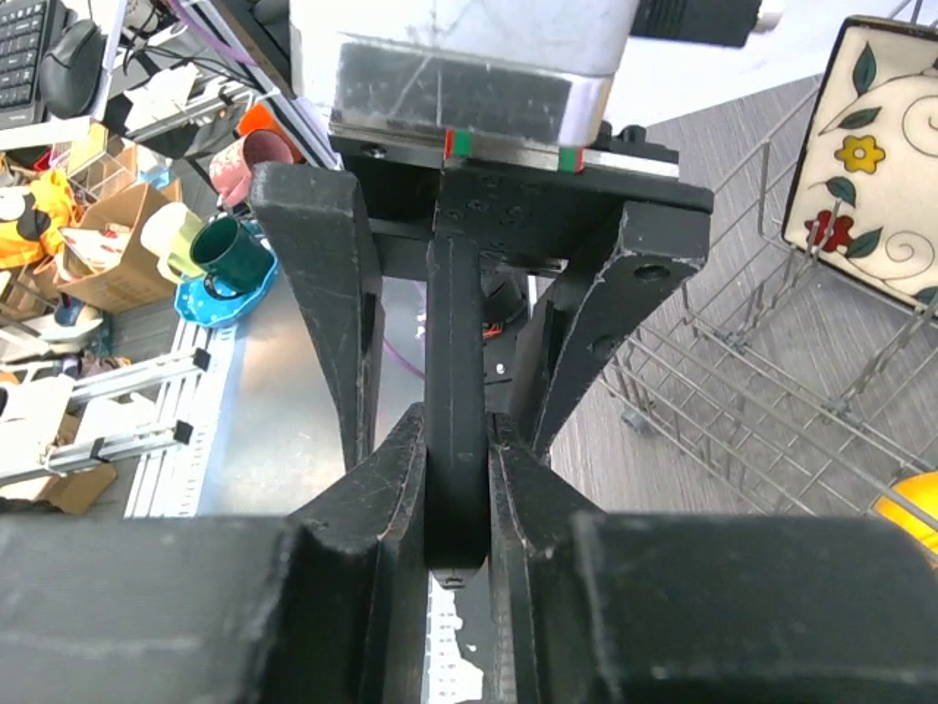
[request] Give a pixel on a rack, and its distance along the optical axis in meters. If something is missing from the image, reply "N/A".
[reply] (733, 382), 0.54 meters
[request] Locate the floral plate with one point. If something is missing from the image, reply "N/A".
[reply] (880, 147)
